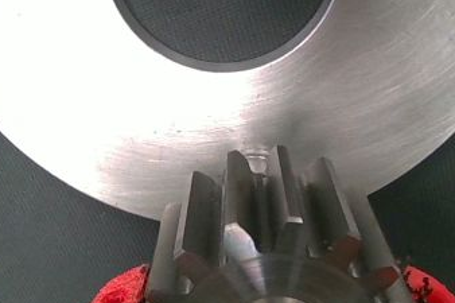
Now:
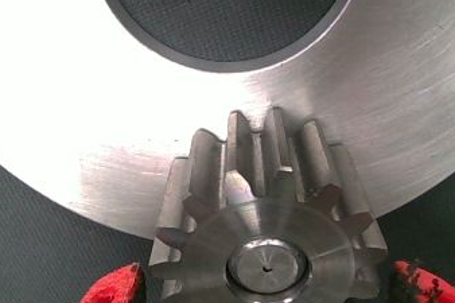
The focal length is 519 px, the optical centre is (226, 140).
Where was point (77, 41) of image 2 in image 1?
[93, 44]
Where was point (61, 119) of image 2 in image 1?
[78, 112]
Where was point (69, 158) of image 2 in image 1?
[84, 147]
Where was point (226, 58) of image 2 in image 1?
[223, 59]
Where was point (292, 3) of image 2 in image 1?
[280, 12]
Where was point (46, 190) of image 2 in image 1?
[64, 176]
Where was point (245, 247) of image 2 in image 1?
moved
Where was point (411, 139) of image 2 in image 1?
[384, 130]
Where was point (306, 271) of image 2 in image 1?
moved
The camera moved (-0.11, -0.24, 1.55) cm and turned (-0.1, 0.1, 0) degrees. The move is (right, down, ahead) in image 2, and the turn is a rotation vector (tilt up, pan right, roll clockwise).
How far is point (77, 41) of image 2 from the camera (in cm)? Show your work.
In image 1: (93, 44)
Lens distortion: small
With the camera's turn undone = (93, 44) rotated by (0.1, -0.1, 0) degrees = (92, 43)
Disparity in x = 92 - 77 = 15 px
Pixels from centre = 92 - 226 = -134 px
Depth = (focal length · move right - pixels from centre · move ahead) / disparity = (519 · (-0.11) - (-134) · 1.55) / 15 = (-57.09 - (-207.7)) / 15 = 150.61 / 15 = 10.0 cm
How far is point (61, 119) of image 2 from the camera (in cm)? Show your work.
In image 1: (78, 112)
Lens distortion: small
With the camera's turn undone = (78, 112) rotated by (0.1, -0.1, 0) degrees = (77, 111)
Disparity in x = 77 - 61 = 16 px
Pixels from centre = 77 - 226 = -149 px
Depth = (focal length · move right - pixels from centre · move ahead) / disparity = (519 · (-0.11) - (-149) · 1.55) / 16 = (-57.09 - (-230.95)) / 16 = 173.86 / 16 = 10.9 cm
